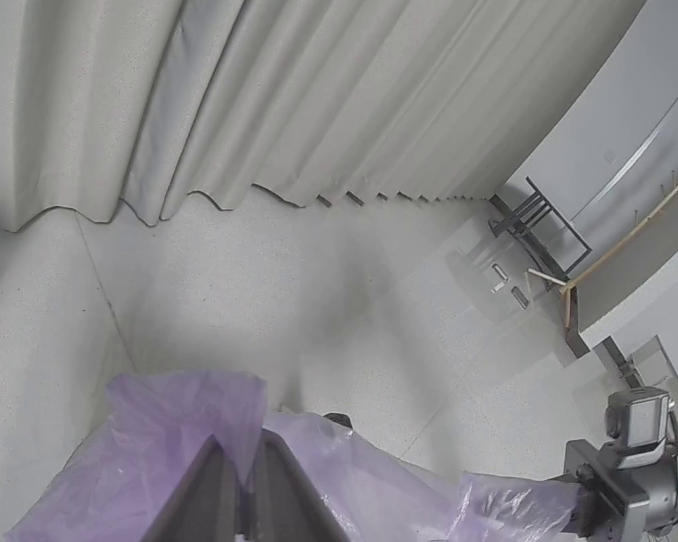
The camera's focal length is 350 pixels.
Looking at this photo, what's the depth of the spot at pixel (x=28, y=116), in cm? About 32.8 cm.
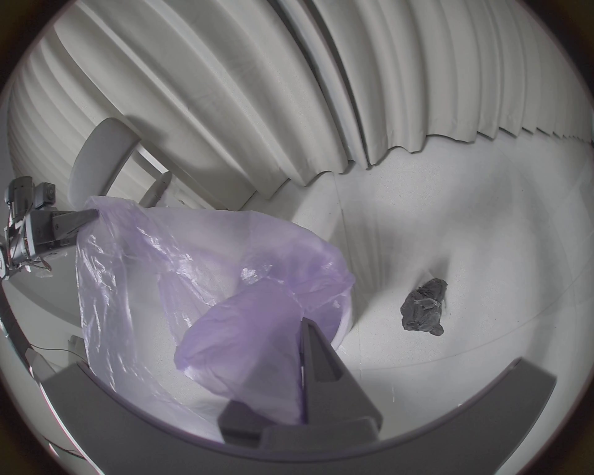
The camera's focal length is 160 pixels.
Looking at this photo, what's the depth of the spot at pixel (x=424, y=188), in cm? About 44.5 cm.
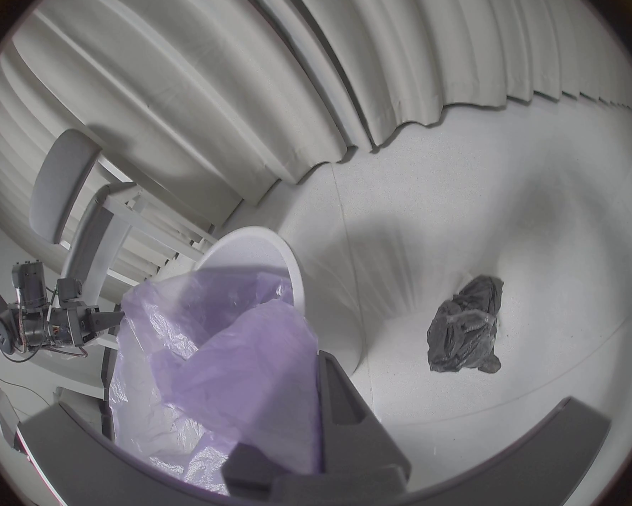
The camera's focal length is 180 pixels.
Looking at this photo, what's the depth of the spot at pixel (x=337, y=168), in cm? About 59.1 cm.
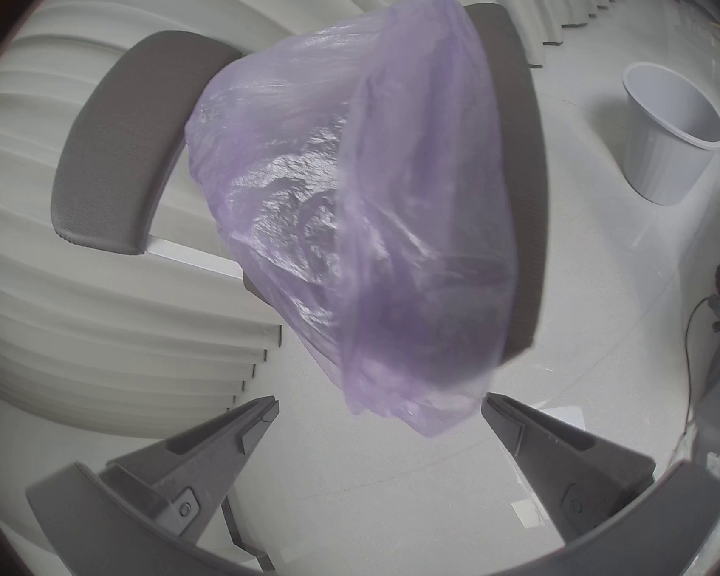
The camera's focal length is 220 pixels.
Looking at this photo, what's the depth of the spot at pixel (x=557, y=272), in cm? About 36.6 cm.
